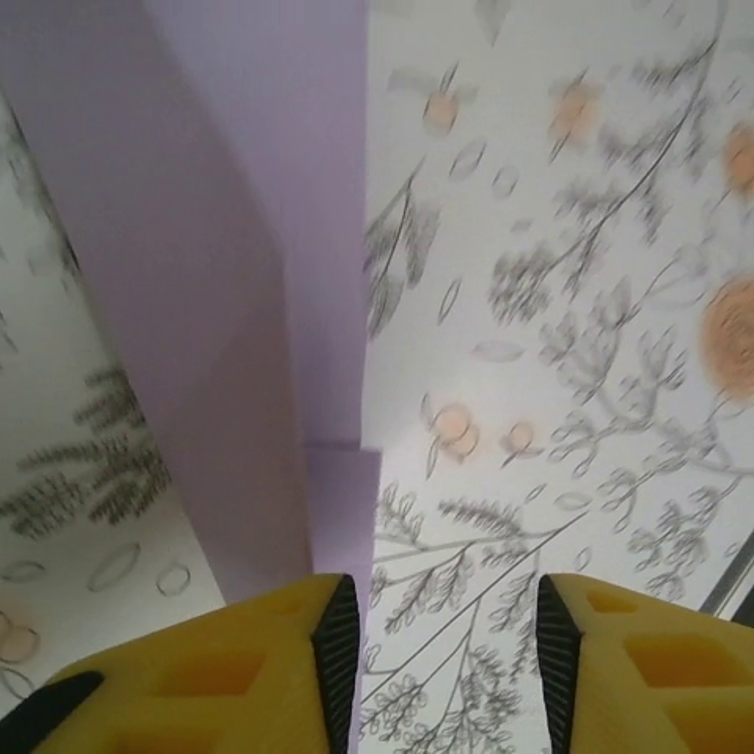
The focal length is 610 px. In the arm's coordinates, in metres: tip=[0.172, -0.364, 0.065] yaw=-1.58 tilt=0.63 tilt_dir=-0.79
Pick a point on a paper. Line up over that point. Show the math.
Paper: pixel (647, 211)
Going straight down, the gripper lands at: (345, 527)
Gap right in the picture ≈ 0.090 m
Gap up in the picture ≈ 0.080 m
Picture right, in the arm's axes = (cos(yaw), sin(yaw)) = (cos(-1.58), sin(-1.58)) = (-0.009, -1.000)
Picture up, in the arm's axes = (-sin(yaw), cos(yaw)) = (1.000, -0.009)
Move = gap right * picture right + gap up * picture up = 0.090 * (-0.009, -1.000) + 0.080 * (1.000, -0.009) = (0.079, -0.091) m
Target = tip + move = (0.172, -0.364) + (0.079, -0.091) = (0.251, -0.455) m
Distance to move = sqrt(0.079^2 + (-0.091)^2) = 0.121 m
Lined up before moving (within 0.02 m)? 0.121 >= 0.02, so no
